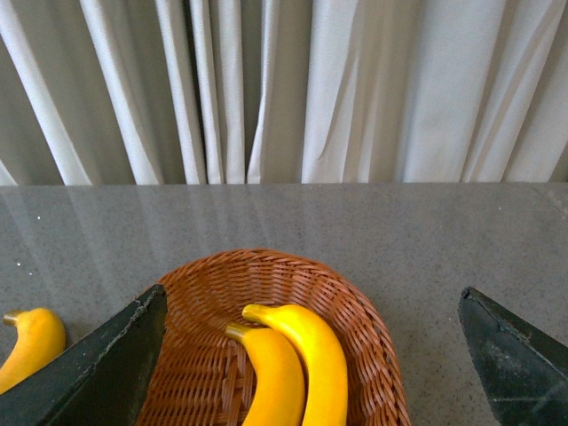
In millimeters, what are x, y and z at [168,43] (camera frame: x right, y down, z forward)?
(-171, -257, 518)

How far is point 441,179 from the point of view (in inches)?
25.11

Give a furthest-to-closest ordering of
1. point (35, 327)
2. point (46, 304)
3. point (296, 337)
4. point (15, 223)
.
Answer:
point (15, 223), point (46, 304), point (35, 327), point (296, 337)

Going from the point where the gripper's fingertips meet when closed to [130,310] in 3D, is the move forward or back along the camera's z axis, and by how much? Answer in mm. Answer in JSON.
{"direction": "back", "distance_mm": 17}

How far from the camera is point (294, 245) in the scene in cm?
50.0

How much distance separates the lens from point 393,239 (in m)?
0.507

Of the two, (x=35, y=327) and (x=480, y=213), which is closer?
(x=35, y=327)

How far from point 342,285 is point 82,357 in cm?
29.0

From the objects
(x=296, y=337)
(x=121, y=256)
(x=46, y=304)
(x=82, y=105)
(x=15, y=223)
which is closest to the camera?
(x=296, y=337)

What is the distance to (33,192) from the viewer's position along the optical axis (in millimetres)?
632

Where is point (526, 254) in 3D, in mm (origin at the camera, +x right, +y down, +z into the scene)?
(329, 51, 475)

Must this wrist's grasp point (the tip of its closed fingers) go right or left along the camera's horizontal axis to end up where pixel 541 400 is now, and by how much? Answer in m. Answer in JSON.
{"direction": "right", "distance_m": 0.045}

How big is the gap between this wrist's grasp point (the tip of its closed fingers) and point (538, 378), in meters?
0.054

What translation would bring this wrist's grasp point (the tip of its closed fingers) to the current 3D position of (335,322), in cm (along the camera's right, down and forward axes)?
(4.1, 7.9, 24.0)

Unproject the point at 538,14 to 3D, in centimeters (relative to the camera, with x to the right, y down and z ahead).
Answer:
(33.5, -26.7, 46.3)

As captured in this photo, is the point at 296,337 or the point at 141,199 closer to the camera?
the point at 296,337

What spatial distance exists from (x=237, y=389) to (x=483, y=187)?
1.801 feet

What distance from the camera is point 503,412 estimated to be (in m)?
0.083

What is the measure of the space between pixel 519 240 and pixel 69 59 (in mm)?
742

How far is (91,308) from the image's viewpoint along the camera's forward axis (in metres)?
0.406

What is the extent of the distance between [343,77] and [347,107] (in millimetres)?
49

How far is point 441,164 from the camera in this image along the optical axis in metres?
0.619

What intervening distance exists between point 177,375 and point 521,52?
0.599 meters

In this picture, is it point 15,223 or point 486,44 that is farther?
point 15,223

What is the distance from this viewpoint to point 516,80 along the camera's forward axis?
20.37 inches

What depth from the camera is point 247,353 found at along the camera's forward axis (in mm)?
337

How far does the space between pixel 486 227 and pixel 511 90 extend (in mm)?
210
